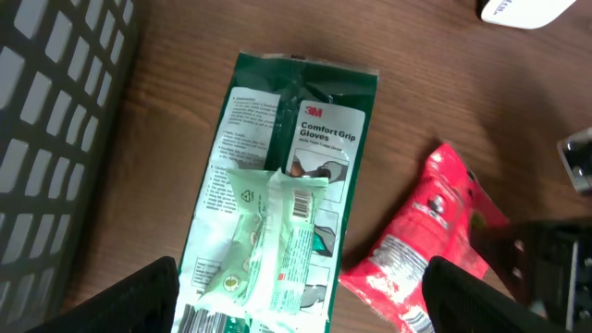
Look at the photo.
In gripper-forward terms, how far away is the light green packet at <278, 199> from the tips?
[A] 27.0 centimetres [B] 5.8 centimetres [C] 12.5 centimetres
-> C
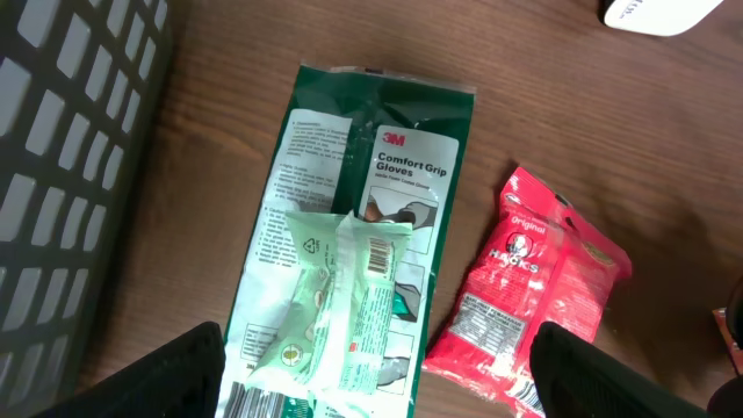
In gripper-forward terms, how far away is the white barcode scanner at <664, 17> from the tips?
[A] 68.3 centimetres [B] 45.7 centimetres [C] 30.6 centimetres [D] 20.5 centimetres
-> C
